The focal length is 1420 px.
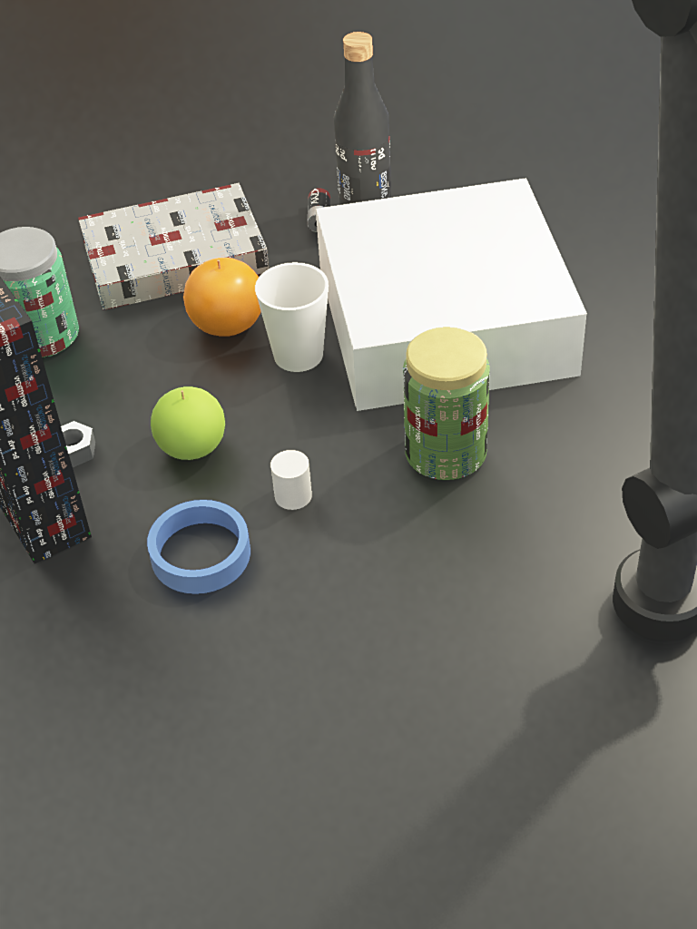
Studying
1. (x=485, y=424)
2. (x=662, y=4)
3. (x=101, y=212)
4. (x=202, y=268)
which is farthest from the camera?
(x=101, y=212)

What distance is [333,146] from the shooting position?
174.6 cm

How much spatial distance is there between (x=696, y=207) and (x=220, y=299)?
62.7cm

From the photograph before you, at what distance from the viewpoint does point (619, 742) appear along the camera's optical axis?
115.3cm

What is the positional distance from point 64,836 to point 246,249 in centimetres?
69.7

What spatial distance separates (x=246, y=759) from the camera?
1.159 m

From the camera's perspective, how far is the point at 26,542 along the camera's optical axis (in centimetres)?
129.0

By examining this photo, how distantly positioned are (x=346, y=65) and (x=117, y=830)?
2.683 ft

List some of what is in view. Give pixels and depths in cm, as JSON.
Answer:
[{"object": "box", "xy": [449, 279], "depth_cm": 143.0}, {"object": "cylinder", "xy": [291, 479], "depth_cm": 131.2}]

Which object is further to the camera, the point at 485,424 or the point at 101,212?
the point at 101,212

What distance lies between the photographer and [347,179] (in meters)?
1.574

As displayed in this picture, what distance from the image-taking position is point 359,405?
56.03 inches

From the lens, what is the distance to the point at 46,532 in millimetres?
1294

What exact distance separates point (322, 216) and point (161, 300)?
0.664 ft

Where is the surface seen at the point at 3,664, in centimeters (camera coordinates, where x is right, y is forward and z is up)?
(-30.0, 123.5, -17.4)

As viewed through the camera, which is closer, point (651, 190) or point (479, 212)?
point (479, 212)

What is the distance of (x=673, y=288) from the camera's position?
0.994 metres

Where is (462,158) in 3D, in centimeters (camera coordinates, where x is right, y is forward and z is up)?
(13.8, 171.7, 37.0)
